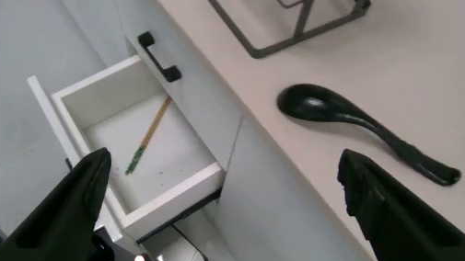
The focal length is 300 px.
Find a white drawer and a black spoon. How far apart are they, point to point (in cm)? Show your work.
White drawer: at (70, 101), depth: about 63.0 cm
Black spoon: at (353, 117), depth: about 24.8 cm
Offset in the image plane: about 42.0 cm
Depth offset = 63.0 - 24.8 = 38.2 cm
Distance = sqrt(offset in the image plane^2 + depth offset^2) = sqrt(42.0^2 + 38.2^2) = 56.8 cm
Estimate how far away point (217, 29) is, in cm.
30.7
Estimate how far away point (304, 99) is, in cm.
25.8
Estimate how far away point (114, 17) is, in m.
0.604
